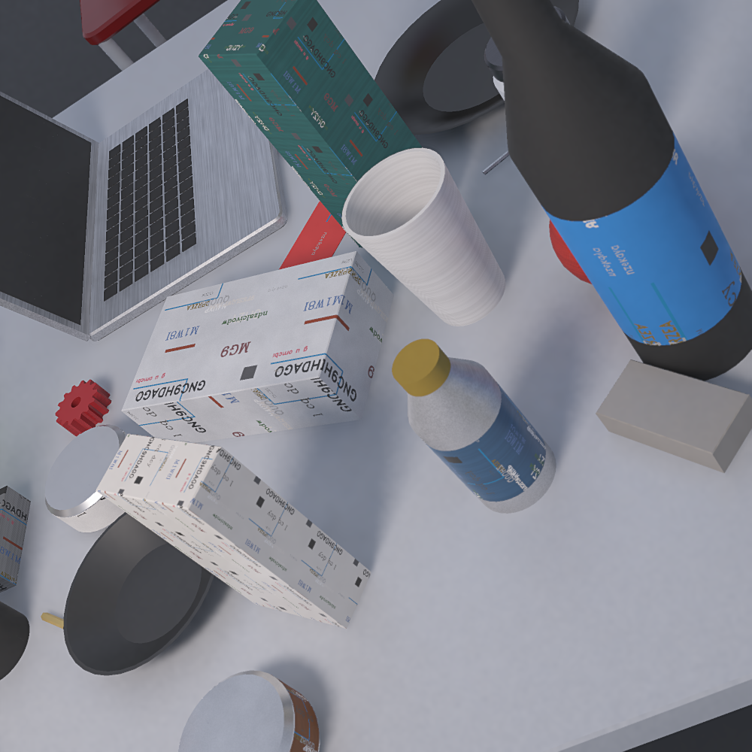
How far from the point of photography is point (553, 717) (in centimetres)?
58.2

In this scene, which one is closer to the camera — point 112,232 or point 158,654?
point 158,654

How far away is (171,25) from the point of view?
10.263ft

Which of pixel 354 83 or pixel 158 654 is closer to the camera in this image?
pixel 158 654

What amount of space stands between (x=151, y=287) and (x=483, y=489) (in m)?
0.486

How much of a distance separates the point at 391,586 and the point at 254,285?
283 mm

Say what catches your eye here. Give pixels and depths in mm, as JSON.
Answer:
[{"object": "laptop", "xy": [129, 207], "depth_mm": 1141}, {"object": "plate", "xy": [130, 598], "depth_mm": 808}]

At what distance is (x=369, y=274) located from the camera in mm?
825

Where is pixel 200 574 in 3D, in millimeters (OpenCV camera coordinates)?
(-124, 140, 783)

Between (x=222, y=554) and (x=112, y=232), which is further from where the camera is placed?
(x=112, y=232)

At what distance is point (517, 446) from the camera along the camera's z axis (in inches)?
25.12

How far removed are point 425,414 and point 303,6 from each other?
12.14 inches

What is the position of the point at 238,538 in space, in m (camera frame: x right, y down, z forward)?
(-0.076, 0.091, 0.615)

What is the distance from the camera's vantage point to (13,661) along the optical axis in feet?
2.751

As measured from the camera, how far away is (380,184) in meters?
0.765

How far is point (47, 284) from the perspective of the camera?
41.26 inches

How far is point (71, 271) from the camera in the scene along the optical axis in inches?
42.73

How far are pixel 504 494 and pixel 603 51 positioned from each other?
26.1 centimetres
